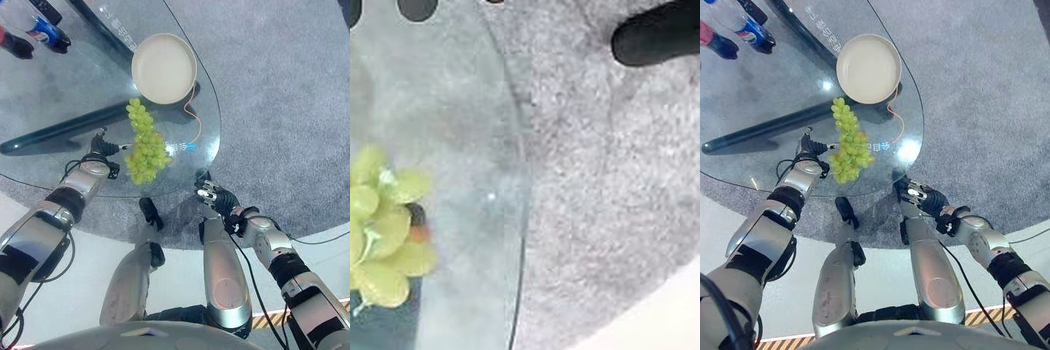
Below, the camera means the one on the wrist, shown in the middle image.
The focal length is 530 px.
> Which is closer to where the photo was taken from, pixel (596, 343) or pixel (357, 61)?
pixel (357, 61)
> From the camera, how far is pixel (683, 100)? Give it in meters.
0.754
> In three-dimensional space, how far apart are pixel (357, 61) and pixel (590, 14)? Give it in meters.
0.453
